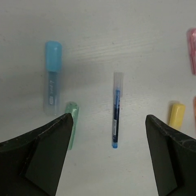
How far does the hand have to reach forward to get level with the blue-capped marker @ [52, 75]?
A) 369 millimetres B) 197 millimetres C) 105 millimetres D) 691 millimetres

C)

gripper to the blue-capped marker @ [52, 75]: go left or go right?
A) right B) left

B)

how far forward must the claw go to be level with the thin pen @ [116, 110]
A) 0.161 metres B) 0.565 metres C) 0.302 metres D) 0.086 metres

D)

